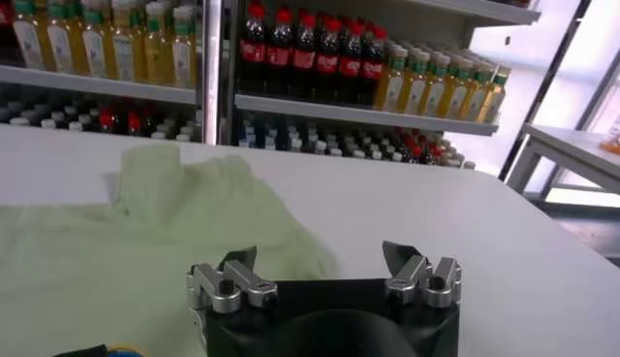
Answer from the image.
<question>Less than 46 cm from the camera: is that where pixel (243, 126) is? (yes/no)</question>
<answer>No</answer>
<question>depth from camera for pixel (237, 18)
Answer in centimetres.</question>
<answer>About 84.7 cm</answer>
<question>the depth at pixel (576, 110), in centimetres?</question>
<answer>About 187.5 cm</answer>
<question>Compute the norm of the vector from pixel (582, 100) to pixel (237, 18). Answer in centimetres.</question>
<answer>About 202.8 cm</answer>
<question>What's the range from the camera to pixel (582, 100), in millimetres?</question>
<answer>About 1848 mm</answer>
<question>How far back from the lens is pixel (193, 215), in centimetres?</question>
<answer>About 30.1 cm</answer>
